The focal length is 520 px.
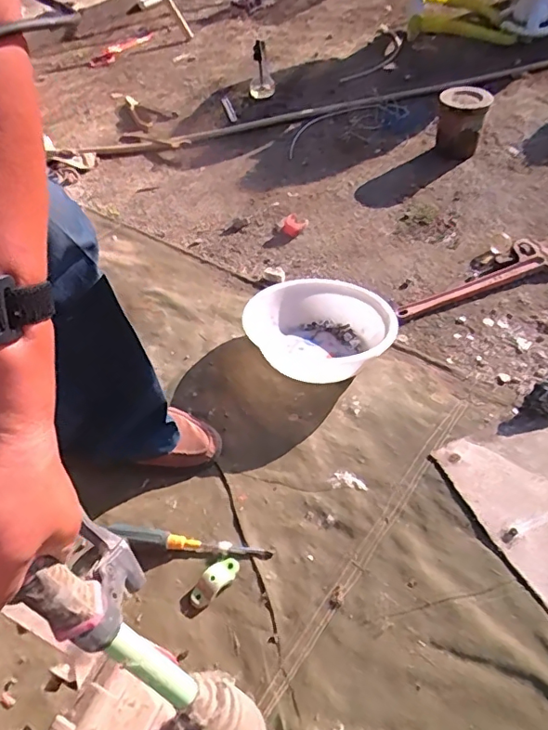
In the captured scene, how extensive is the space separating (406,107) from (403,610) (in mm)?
1506

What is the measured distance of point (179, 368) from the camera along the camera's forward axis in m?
0.952

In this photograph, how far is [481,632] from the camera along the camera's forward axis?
596 mm

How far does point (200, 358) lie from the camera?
960 millimetres

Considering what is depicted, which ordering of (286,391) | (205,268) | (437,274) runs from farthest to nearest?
(205,268) → (437,274) → (286,391)

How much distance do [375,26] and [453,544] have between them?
245.5cm

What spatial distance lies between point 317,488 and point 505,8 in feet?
7.381

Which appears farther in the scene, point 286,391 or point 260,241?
point 260,241

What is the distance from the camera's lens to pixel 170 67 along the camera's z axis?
85.66 inches

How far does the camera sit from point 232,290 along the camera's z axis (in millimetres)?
1114

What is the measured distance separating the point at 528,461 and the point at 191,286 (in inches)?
28.31

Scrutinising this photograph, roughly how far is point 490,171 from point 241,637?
3.952 feet

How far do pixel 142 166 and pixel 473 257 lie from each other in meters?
0.984

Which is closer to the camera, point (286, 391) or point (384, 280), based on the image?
point (286, 391)

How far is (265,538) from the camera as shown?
0.705m

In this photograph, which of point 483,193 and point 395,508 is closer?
point 395,508

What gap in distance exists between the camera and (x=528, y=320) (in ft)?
3.059

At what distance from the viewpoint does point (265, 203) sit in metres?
1.363

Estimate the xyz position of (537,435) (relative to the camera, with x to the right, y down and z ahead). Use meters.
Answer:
(0.383, 0.102, 0.759)

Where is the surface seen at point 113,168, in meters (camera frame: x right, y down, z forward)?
(-0.475, -0.582, 1.547)

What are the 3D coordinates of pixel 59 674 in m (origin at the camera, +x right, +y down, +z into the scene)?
(-0.231, 0.334, 0.563)

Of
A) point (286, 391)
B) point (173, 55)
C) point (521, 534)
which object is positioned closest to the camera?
point (521, 534)

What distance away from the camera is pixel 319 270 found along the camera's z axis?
1.151 meters
